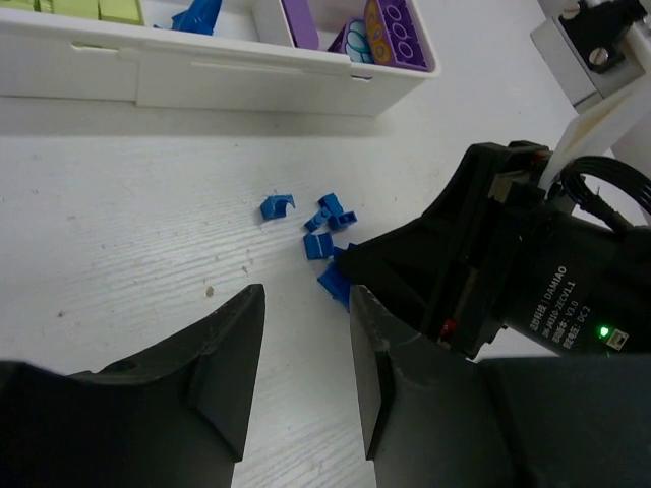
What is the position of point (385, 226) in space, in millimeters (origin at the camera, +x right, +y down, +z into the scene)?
(43, -17, 296)

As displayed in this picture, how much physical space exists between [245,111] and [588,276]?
0.219 metres

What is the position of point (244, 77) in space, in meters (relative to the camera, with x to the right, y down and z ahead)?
(-0.048, -0.099, 0.228)

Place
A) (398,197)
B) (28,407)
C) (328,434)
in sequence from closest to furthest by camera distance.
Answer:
(28,407)
(328,434)
(398,197)

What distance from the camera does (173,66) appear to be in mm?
202

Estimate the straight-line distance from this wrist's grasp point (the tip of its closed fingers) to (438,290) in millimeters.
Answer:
65

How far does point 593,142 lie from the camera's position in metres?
0.149

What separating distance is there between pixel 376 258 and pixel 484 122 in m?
0.258

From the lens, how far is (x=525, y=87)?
46.6 centimetres

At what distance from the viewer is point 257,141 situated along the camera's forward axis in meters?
0.265

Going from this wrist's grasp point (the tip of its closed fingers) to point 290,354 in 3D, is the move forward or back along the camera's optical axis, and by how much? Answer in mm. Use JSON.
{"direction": "forward", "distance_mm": 82}

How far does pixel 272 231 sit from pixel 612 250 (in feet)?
0.575

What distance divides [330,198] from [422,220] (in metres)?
0.093

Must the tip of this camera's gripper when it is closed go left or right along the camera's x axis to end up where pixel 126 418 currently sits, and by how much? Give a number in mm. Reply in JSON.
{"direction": "left", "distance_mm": 19}

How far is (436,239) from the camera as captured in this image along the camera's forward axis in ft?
0.636

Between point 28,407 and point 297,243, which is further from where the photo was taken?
point 297,243

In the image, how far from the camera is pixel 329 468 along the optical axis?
0.729 ft

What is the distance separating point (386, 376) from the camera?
0.076 metres

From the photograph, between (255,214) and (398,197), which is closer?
(255,214)

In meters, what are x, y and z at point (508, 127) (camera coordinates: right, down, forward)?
(0.192, -0.130, 0.420)

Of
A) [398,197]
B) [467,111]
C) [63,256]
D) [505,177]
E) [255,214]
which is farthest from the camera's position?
[467,111]

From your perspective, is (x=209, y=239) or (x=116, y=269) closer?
(x=116, y=269)

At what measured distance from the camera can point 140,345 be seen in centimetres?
19.6

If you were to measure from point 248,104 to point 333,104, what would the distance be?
0.062 m

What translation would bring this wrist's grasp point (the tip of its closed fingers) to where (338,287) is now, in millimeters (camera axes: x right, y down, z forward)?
(13, 8, 103)

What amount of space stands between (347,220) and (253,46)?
0.118 metres

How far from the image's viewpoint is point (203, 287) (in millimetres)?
220
